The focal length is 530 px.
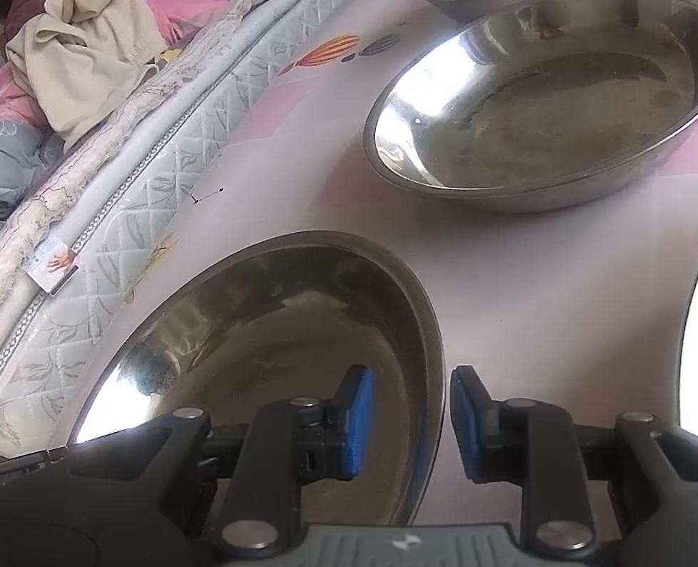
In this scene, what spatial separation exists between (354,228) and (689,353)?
0.653 feet

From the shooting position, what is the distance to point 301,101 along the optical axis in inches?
18.25

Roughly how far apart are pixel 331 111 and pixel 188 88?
452 millimetres

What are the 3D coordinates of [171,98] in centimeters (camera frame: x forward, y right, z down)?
(73.9, -27.2, -27.2)

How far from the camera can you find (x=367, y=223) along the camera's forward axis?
285 mm

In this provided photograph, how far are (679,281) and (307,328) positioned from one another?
5.60 inches

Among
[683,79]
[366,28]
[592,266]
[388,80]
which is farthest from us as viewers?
[366,28]

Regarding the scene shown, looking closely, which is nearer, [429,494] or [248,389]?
[429,494]

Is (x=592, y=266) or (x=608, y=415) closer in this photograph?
(x=608, y=415)

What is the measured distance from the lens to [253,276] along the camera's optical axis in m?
0.225

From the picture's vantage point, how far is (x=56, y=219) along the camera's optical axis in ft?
1.951

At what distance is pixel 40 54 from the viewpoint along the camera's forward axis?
0.888 metres

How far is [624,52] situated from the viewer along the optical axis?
0.254 m

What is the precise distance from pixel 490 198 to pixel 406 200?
82 millimetres

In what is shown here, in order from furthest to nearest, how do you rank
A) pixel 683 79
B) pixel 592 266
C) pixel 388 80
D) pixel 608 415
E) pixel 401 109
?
pixel 388 80 > pixel 401 109 > pixel 683 79 > pixel 592 266 > pixel 608 415

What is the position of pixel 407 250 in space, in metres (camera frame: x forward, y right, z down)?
(0.253, 0.028, -0.016)

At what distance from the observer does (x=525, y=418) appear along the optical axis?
9.2 cm

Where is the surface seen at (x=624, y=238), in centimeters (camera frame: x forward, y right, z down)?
(18.9, 10.6, -1.7)

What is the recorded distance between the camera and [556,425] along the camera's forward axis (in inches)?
3.39

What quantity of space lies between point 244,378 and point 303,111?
297mm

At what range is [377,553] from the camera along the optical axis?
0.177 feet

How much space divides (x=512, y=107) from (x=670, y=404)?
19.8cm

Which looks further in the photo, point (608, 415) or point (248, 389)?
point (248, 389)
